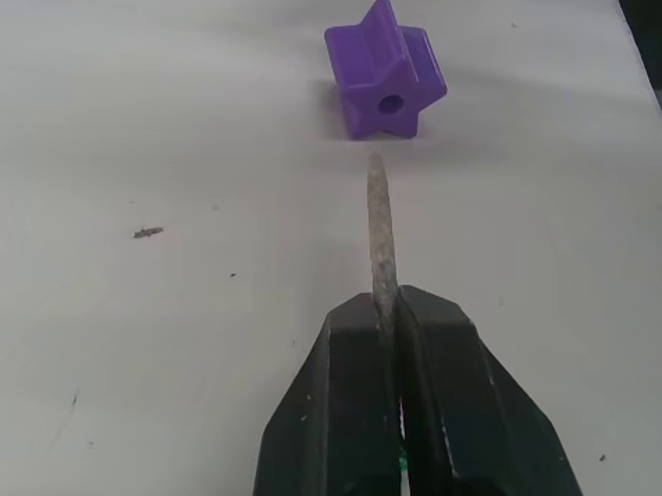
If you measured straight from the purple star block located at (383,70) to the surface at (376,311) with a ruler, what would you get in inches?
3.6 inches
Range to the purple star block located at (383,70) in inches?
6.0 inches
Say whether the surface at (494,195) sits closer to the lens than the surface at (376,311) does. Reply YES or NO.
NO
